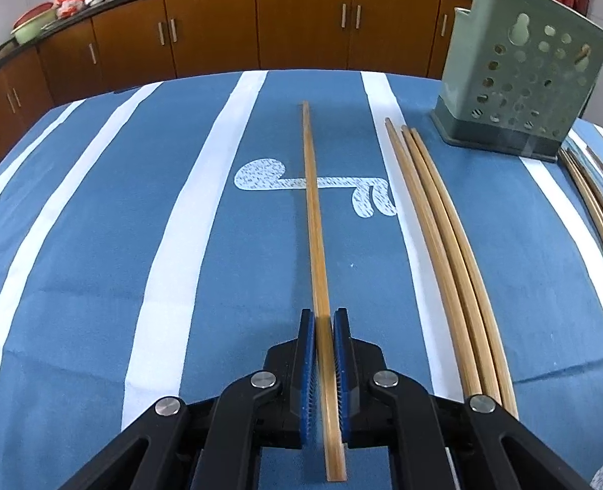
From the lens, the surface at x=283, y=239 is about 16 centimetres away.
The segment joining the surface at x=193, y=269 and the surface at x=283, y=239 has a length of 5 centimetres.
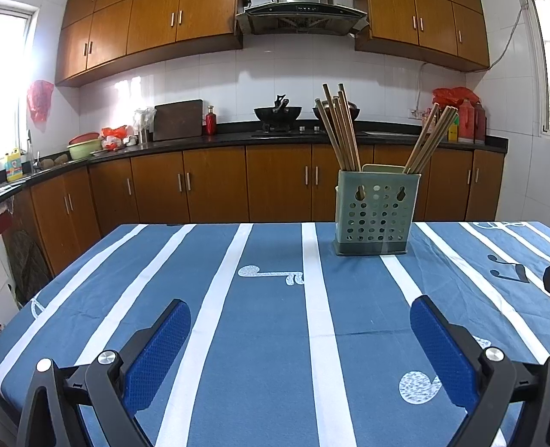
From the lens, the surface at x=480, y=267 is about 36 centimetres away.
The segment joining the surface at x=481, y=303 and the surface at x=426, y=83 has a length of 228 centimetres.
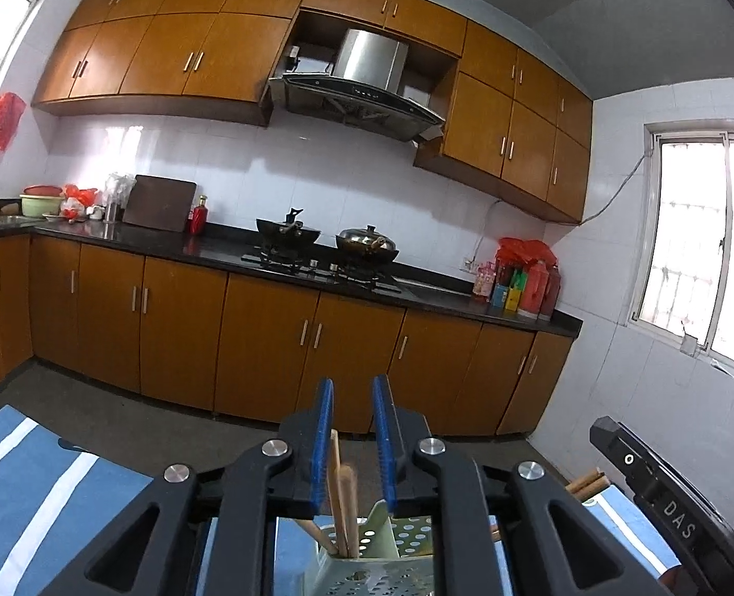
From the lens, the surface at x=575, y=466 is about 143 centimetres away.
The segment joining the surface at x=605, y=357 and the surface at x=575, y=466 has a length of 67 centimetres.
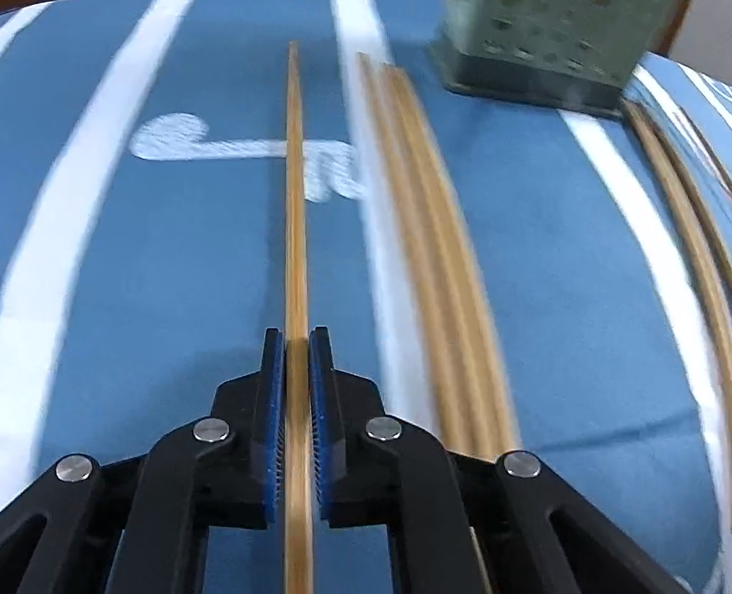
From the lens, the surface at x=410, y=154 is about 19 centimetres away.
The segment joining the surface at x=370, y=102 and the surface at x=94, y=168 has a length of 14 centimetres.
